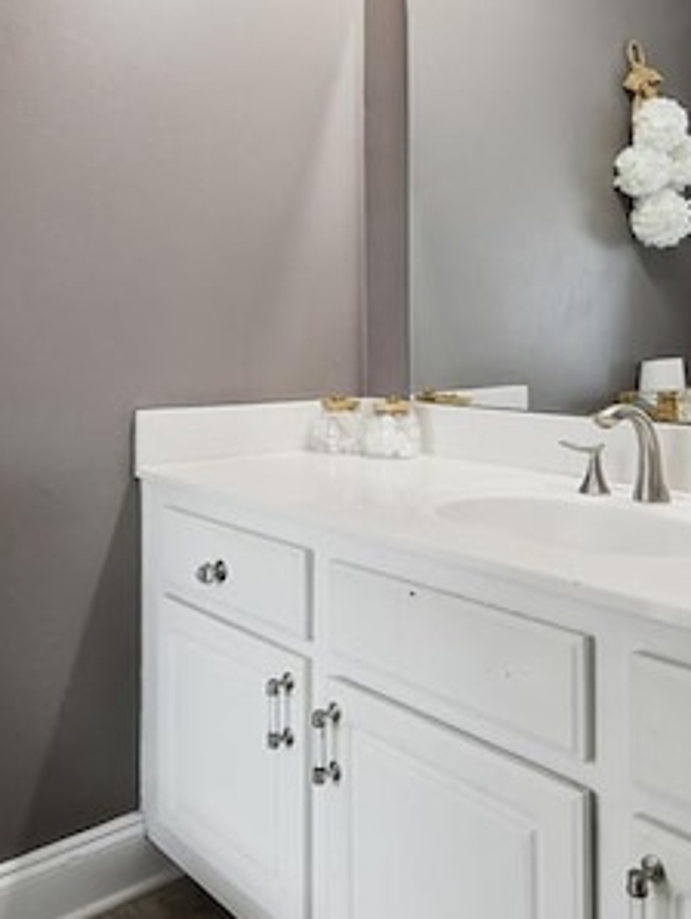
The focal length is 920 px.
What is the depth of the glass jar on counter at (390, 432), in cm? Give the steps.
Opposite edges: (390, 399), (390, 458)
Physical size: about 12.1 cm
Apparent size = 458 - 399 = 59 px
Distance from the camera = focal length * physical size / apparent size = 920 * 12.1 / 59 = 188.7 cm
